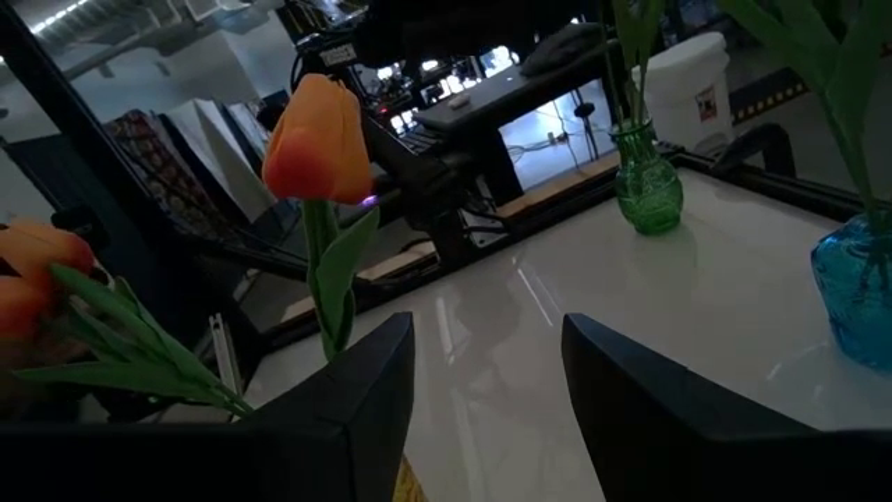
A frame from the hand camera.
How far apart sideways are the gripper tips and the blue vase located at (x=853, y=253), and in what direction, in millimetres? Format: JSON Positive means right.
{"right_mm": 241}
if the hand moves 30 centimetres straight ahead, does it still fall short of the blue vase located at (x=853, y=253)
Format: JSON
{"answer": false}
